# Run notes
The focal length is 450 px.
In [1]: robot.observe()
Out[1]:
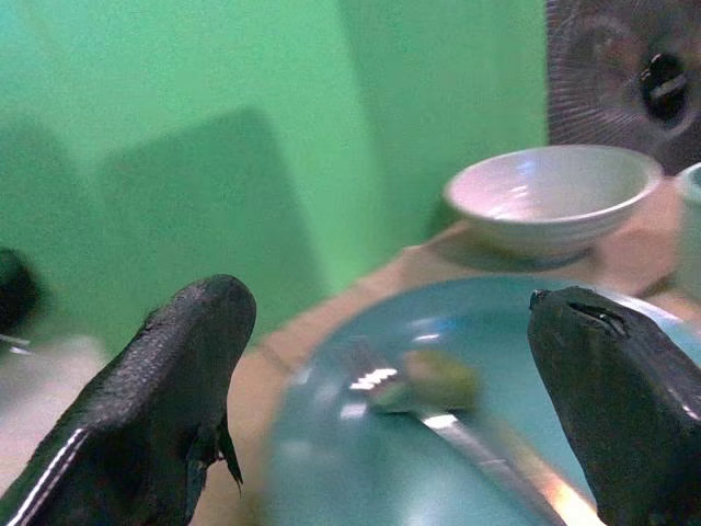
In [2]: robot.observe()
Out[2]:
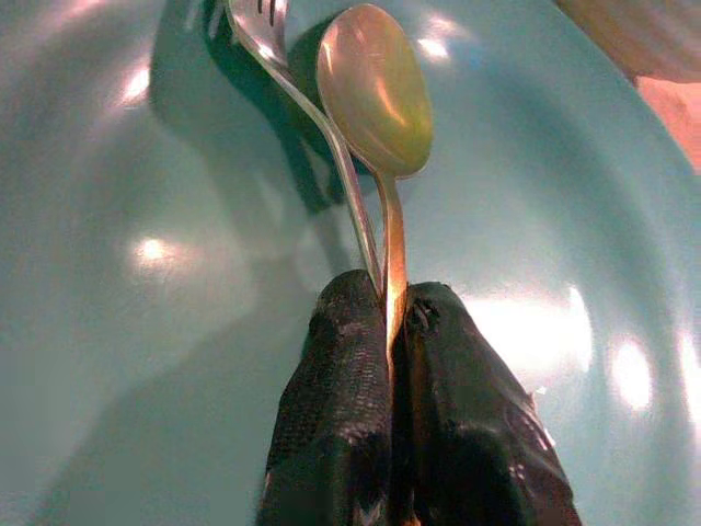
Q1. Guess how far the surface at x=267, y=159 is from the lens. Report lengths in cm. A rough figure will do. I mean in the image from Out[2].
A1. 11cm

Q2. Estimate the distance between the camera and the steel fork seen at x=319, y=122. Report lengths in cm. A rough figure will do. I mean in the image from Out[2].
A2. 11cm

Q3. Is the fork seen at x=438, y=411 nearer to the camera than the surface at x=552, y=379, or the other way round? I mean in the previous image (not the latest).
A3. The surface at x=552, y=379

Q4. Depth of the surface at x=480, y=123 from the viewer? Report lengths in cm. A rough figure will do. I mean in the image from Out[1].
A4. 42cm

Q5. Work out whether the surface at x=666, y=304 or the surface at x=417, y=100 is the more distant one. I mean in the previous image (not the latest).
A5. The surface at x=417, y=100

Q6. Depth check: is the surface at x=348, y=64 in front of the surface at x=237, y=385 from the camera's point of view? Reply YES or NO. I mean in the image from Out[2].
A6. NO

